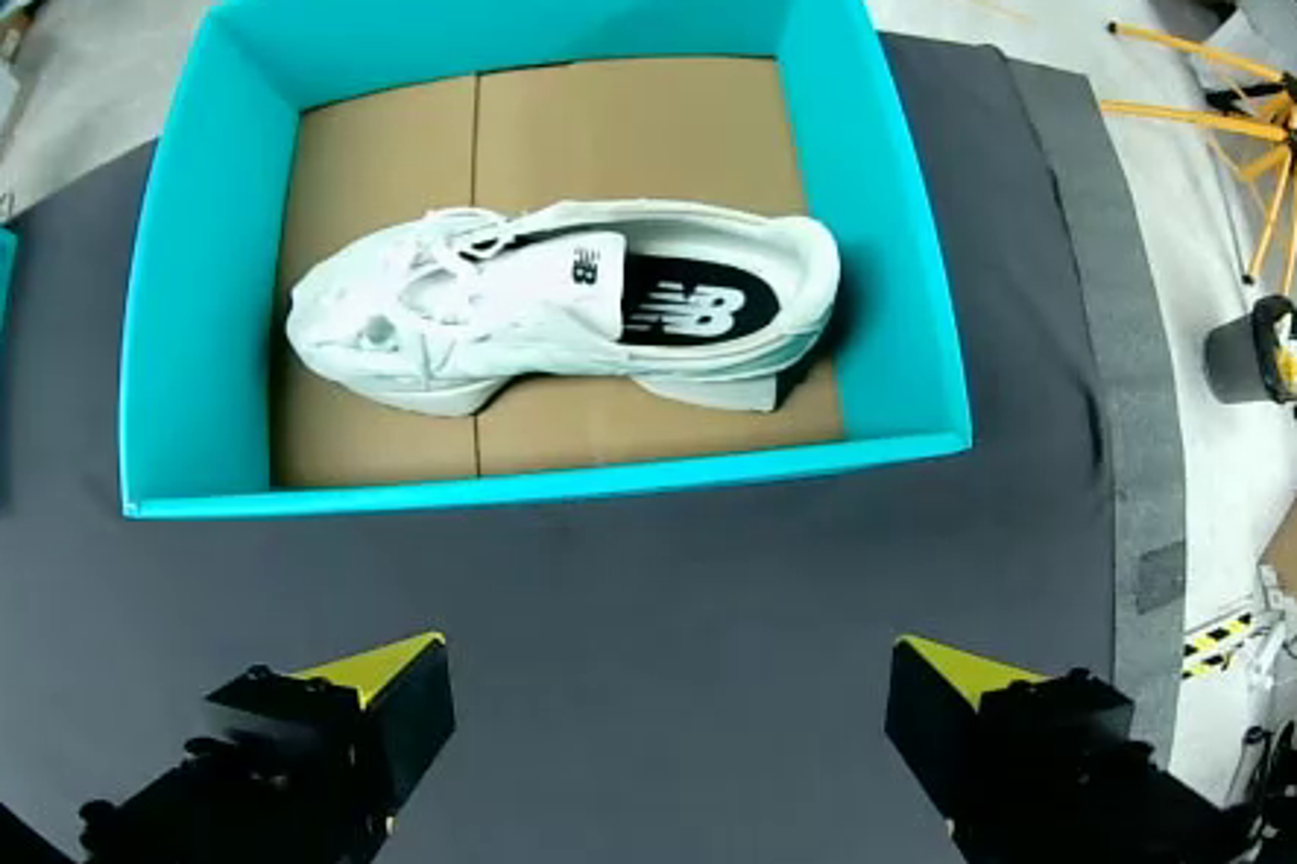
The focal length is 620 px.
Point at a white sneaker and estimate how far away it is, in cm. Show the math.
Location: (560, 314)
Edges: (560, 204), (563, 377)
Apparent span = √((563 - 560)² + (377 - 204)²) = 173 px
Physical span ≈ 7.7 cm
Distance = focal length · physical span / apparent span = 620 · 7.7 / 173 = 27.6 cm
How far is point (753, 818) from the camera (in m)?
0.327
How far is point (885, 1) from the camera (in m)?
1.274
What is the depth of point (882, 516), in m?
0.351
